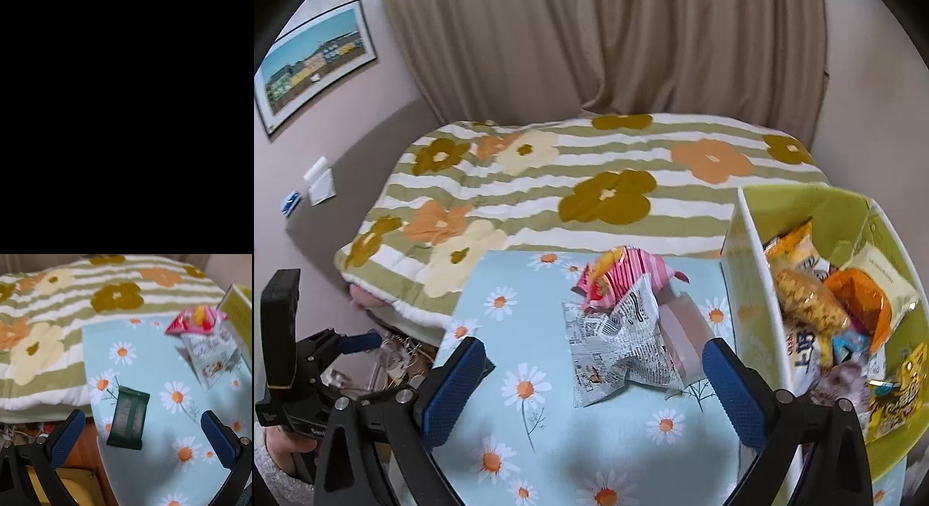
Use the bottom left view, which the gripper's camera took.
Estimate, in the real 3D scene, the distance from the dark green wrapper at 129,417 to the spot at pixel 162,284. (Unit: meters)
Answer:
approx. 0.810m
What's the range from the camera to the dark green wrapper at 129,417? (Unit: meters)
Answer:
approx. 0.214m
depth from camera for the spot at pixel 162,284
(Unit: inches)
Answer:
approx. 26.7in
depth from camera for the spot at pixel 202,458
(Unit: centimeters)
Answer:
approx. 19.1cm
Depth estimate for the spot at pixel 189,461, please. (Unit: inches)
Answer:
approx. 7.5in
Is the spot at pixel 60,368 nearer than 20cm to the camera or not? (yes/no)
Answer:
no
